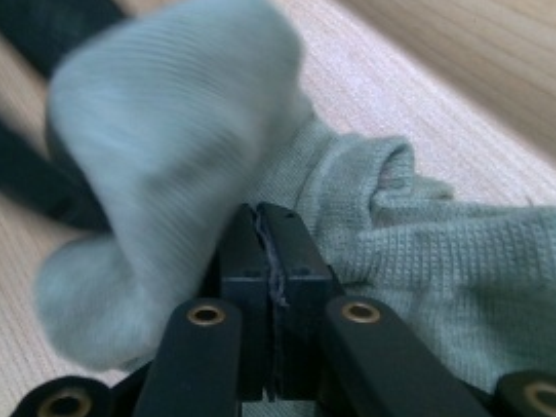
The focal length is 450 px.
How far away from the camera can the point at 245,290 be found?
6.6cm

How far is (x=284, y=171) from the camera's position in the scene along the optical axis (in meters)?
0.105

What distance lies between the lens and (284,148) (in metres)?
0.106

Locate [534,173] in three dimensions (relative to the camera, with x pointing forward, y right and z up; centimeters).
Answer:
(11.5, 6.0, 0.8)

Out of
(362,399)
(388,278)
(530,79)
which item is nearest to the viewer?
(362,399)

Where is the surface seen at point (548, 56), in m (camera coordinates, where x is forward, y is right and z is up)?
(0.124, 0.068, 0.039)

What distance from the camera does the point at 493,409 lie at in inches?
2.19

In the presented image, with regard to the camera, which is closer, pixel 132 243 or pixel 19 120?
pixel 132 243

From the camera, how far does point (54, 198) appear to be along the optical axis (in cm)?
5.7

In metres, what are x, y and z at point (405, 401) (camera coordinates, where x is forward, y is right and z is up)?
(0.048, 0.013, -0.020)

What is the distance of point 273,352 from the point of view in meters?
0.069

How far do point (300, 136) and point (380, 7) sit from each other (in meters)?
0.056

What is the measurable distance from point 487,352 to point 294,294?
0.048 metres

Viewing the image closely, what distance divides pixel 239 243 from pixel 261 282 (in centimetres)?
1.3

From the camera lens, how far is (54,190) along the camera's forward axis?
5.7 cm

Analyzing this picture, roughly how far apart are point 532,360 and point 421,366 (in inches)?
1.90

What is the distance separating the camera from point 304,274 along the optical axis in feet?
0.220

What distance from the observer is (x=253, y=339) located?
6.7 cm

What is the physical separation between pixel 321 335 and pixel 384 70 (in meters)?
0.089

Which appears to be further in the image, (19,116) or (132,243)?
(19,116)

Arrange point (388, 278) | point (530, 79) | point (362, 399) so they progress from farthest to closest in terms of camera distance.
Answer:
point (530, 79), point (388, 278), point (362, 399)

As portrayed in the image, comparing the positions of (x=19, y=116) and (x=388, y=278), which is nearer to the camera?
(x=388, y=278)

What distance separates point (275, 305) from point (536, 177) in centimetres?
8.0
